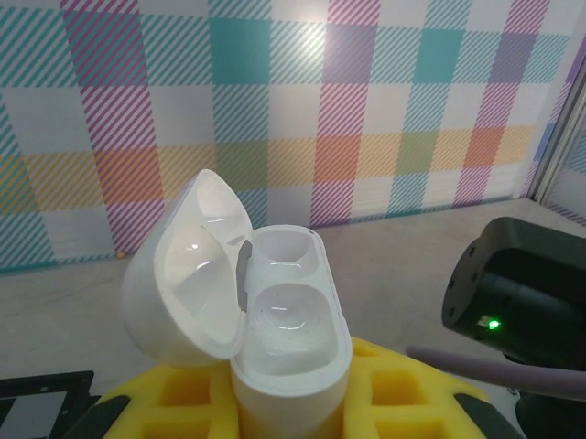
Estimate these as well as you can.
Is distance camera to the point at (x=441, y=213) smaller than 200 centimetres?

yes

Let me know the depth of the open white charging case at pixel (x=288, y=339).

Roughly 6.6 centimetres from the viewpoint.

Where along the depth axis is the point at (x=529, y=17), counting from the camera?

65.0 centimetres or so.

